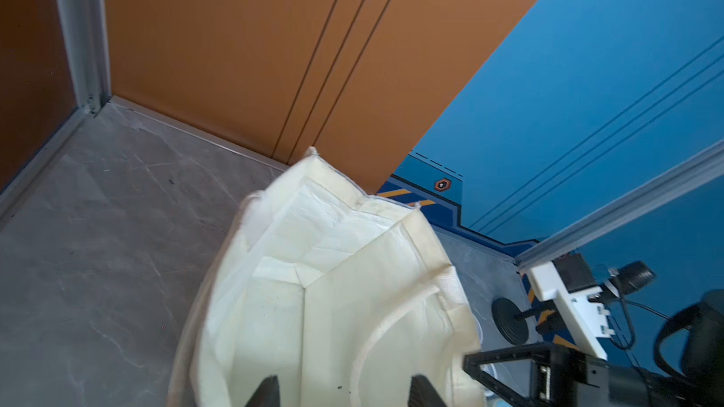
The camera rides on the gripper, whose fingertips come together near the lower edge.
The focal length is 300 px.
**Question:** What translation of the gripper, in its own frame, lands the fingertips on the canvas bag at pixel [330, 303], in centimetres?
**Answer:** Left by 2.6 centimetres, down by 21.5 centimetres, forward by 28.9 centimetres

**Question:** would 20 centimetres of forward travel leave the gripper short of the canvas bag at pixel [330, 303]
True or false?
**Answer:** True

